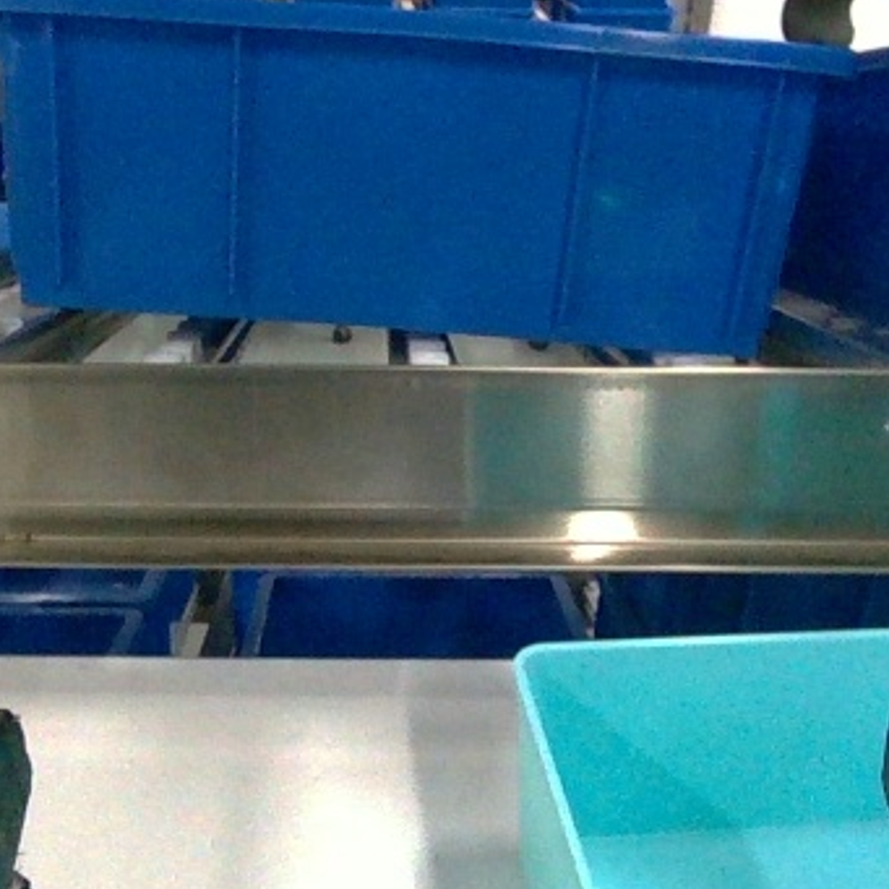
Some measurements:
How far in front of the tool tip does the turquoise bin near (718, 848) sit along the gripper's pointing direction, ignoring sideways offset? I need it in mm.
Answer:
Around 230 mm forward.
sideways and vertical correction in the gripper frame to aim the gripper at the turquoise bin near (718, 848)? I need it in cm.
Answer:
Shift 13.9 cm to the right and 27.9 cm down.
